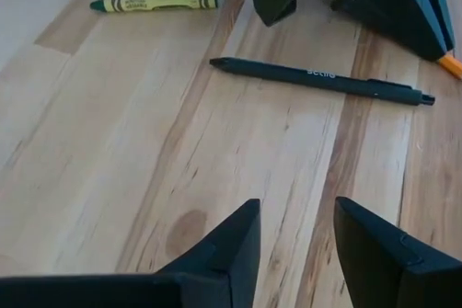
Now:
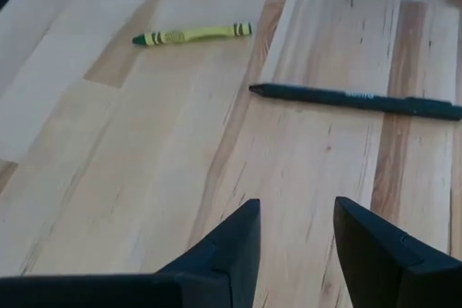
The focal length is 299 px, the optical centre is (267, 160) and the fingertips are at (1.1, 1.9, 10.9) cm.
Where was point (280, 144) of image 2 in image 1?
[238, 120]
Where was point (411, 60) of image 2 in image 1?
[378, 43]
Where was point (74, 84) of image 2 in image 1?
[23, 48]
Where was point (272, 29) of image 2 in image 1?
[239, 4]
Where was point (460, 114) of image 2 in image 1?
[419, 100]
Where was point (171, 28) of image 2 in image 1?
out of view
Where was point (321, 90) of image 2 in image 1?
[284, 68]
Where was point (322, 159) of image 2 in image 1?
[280, 137]
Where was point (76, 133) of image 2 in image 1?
[24, 100]
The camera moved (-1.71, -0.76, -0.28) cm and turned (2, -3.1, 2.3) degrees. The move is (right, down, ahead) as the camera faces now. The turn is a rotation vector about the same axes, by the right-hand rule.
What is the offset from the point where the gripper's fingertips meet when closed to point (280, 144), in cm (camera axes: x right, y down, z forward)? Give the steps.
Match in image 1: (238, 120)
Lens distortion: small
Without the rotation = (238, 120) rotated by (-2, 3.1, -2.3) degrees = (253, 132)
Disparity in x = 253 - 280 = -27 px
Pixels from centre = 253 - 267 = -14 px
Depth = (focal length * move right - pixels from centre * move ahead) / disparity = (299 * (-1.71) - (-14) * (-0.28)) / (-27) = (-511.29 - 3.92) / (-27) = -515.21 / (-27) = 19.1 cm
Right of the camera = (x - centre x) * depth / focal length = (280 - 267) * 19.1 / 299 = 0.8 cm
Down from the camera = (y - centre y) * depth / focal length = (144 - 160) * 19.1 / 299 = -1.0 cm
Offset = (right, down, depth) - fingertips = (0.8, -1.0, 19.1) - (1.1, 1.9, 10.9) = (-0.3, -2.9, 8.2) cm
Between the fingers? no
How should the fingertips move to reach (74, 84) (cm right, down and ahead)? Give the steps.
Match in image 1: (23, 48)
Lens distortion: small
Without the rotation = (23, 48) rotated by (-2, 3.1, -2.3) degrees = (48, 73)
Disparity in x = 48 - 74 = -26 px
Pixels from centre = 48 - 267 = -219 px
Depth = (focal length * move right - pixels from centre * move ahead) / disparity = (299 * (-1.71) - (-219) * (-0.28)) / (-26) = (-511.29 - 61.32) / (-26) = -572.61 / (-26) = 22.0 cm
Right of the camera: about -14.4 cm
Down from the camera: about -5.7 cm
Offset = (right, down, depth) - fingertips = (-14.4, -5.7, 22.0) - (1.1, 1.9, 10.9) = (-15.5, -7.6, 11.1) cm
Between the fingers? no
